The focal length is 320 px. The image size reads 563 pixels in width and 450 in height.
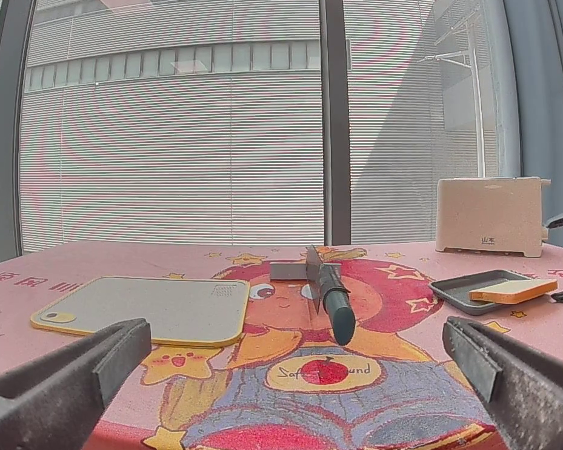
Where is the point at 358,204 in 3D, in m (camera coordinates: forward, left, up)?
(1.045, -0.258, 0.066)

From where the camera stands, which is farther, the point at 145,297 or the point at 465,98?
the point at 465,98

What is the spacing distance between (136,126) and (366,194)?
0.84 metres

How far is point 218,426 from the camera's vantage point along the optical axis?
181 mm

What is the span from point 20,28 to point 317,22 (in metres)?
1.33

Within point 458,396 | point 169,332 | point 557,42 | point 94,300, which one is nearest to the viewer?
point 458,396

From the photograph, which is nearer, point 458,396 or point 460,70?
point 458,396

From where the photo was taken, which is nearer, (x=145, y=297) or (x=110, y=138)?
(x=145, y=297)

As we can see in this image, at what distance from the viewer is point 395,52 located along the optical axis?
3.123 feet

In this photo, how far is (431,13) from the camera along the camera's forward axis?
0.92 m

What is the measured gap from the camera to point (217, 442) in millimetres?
166

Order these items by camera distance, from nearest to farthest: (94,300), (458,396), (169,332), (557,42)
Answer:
(458,396) < (169,332) < (94,300) < (557,42)

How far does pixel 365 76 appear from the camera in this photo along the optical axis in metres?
0.97

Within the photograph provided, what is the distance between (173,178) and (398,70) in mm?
871

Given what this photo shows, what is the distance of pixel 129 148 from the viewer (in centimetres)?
104.0

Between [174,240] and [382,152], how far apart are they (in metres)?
0.78

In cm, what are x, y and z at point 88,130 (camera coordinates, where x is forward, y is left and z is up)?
(103.5, 73.0, 33.3)

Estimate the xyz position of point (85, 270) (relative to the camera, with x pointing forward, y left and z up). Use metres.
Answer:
(0.522, 0.353, -0.092)

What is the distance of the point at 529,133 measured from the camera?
2.742 feet

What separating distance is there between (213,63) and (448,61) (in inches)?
33.33

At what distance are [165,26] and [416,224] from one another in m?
1.15

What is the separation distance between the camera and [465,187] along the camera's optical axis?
581mm

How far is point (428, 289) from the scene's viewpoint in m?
0.43
